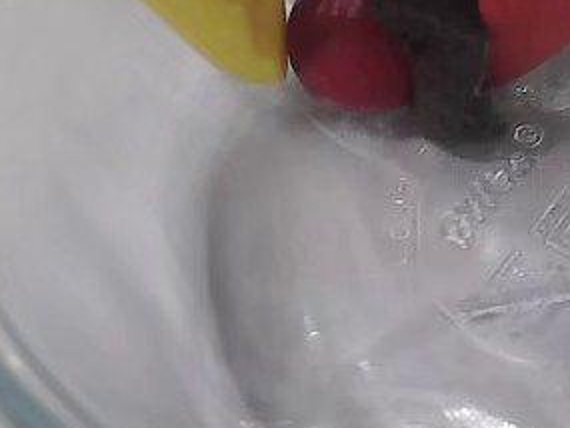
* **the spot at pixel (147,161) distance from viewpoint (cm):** 11.6
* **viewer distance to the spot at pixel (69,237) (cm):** 11.7
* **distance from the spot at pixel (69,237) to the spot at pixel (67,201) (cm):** 0.8
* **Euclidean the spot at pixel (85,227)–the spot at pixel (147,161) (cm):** 2.0
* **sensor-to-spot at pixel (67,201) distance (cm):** 11.9
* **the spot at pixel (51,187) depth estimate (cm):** 12.0
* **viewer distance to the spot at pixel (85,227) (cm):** 11.7
